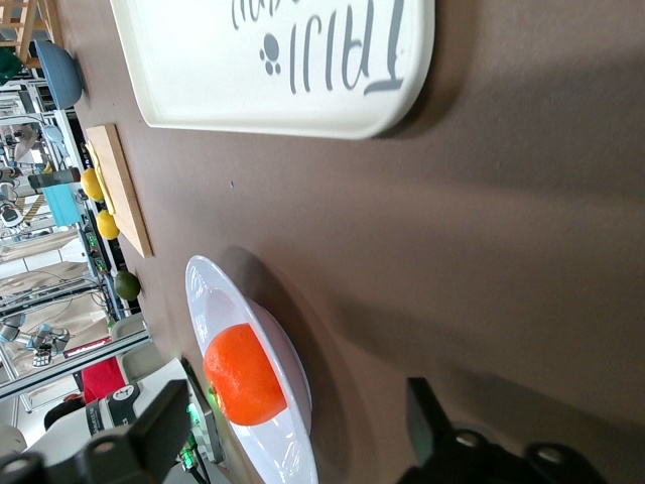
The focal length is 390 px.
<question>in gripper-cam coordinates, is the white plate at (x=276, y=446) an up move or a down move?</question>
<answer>Down</answer>
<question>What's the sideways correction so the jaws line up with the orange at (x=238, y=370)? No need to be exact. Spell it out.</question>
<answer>Left by two inches</answer>
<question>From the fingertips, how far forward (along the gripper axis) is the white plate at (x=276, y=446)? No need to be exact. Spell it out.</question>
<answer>Seven inches</answer>
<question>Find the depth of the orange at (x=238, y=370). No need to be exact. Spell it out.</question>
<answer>Ten inches</answer>
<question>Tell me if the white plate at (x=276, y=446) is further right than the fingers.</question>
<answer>Nope</answer>
